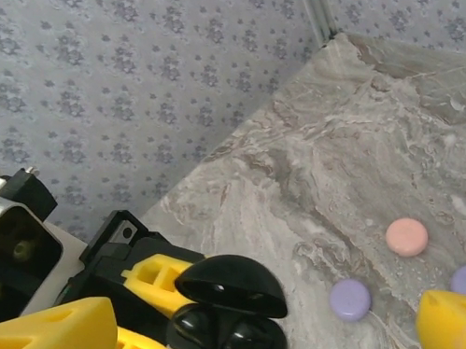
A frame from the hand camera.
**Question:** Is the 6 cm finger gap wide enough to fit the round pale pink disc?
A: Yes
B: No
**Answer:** A

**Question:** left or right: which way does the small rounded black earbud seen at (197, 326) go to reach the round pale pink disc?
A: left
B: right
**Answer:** B

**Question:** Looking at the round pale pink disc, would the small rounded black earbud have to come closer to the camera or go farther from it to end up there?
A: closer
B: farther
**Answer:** B

